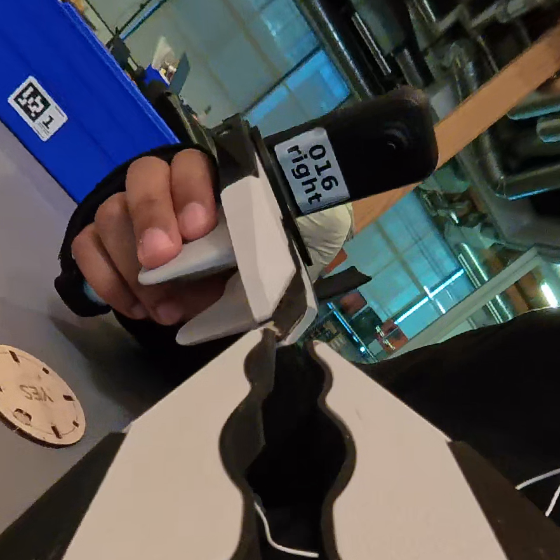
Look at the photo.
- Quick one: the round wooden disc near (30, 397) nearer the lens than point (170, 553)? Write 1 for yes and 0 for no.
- 0
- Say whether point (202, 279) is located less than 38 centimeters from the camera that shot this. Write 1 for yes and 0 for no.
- 1
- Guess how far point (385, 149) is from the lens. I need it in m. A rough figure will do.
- approx. 0.28 meters
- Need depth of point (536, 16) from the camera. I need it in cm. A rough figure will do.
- approx. 356 centimeters
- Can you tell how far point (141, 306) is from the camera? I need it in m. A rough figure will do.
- approx. 0.25 meters
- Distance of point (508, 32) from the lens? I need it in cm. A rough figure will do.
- approx. 386 centimeters
